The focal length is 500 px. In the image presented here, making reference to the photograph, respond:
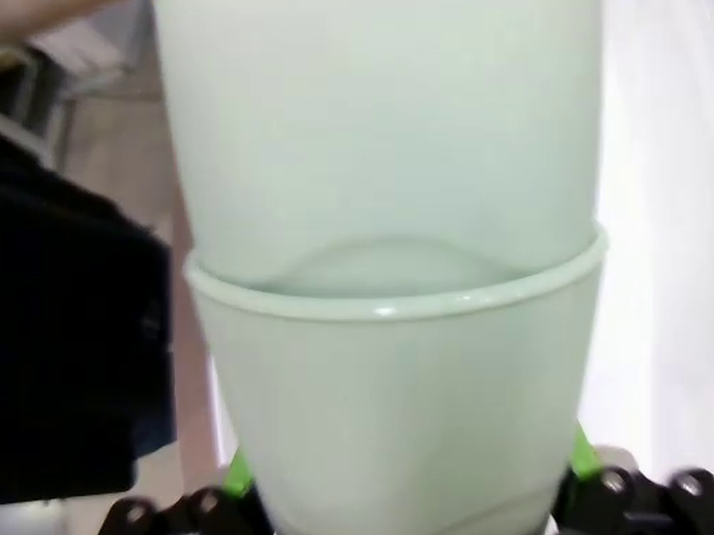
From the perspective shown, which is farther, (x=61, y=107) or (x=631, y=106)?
(x=61, y=107)

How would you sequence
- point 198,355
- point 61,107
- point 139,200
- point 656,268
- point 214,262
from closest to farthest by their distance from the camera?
point 214,262
point 656,268
point 198,355
point 139,200
point 61,107

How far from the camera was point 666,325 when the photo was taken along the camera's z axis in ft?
1.282

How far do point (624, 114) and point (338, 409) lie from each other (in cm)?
48.9

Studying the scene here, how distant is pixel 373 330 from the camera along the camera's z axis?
0.065 m

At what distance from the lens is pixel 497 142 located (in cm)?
6.1

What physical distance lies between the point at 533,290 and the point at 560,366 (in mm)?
19

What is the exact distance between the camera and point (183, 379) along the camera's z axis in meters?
0.485

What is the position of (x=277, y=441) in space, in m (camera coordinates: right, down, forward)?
(-0.013, 0.029, 0.081)

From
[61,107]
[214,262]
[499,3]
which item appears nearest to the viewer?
[499,3]

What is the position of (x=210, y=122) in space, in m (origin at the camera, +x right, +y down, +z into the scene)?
(-0.021, -0.020, 0.066)

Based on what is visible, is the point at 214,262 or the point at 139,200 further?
the point at 139,200

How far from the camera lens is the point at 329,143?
0.060 m

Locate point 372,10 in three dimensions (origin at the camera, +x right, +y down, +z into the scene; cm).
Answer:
(0.2, -3.0, 5.3)

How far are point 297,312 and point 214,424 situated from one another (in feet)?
1.471

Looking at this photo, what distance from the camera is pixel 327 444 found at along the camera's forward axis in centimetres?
7.5

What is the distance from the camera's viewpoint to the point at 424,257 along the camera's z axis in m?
0.064

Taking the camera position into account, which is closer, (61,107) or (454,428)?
(454,428)

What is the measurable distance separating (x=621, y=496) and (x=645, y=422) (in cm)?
36.5

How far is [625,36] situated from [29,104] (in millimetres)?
2494

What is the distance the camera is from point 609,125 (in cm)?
44.1

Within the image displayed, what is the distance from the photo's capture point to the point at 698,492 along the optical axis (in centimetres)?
7.8

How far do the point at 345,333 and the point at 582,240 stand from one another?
40mm
